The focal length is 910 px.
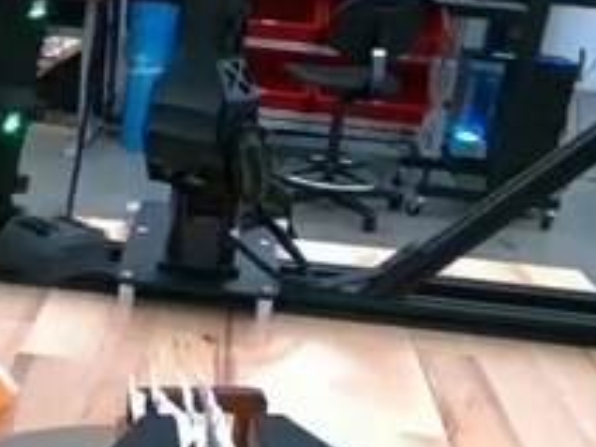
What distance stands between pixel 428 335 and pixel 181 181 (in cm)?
22.1

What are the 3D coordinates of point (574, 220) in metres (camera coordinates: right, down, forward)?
(1.048, 0.001, 3.794)

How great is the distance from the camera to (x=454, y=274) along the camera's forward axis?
32.09 inches

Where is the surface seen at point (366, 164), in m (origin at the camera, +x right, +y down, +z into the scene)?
(0.256, -0.231, 3.820)

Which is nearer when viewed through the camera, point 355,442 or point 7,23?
point 7,23

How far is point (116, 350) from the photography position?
612 mm

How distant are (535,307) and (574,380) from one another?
0.090 m

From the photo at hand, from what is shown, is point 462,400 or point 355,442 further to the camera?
point 462,400

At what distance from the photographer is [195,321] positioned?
0.679 meters

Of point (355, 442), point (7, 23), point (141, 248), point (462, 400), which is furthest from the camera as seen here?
point (141, 248)

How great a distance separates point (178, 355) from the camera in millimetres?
617

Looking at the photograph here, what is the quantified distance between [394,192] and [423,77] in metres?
0.494

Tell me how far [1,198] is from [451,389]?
0.335 metres

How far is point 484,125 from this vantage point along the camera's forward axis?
3.855 m

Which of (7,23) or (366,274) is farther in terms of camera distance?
(366,274)

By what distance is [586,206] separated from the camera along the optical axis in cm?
398.9

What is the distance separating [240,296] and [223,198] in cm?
7.6

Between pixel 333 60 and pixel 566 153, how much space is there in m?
3.078

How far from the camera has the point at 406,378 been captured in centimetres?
64.3

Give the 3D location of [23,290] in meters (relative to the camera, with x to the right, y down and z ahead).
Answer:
(-0.213, 0.052, 0.683)

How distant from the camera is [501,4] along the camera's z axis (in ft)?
12.162

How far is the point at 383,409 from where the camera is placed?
0.593m

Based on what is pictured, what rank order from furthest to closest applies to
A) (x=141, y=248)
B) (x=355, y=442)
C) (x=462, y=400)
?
(x=141, y=248) > (x=462, y=400) > (x=355, y=442)
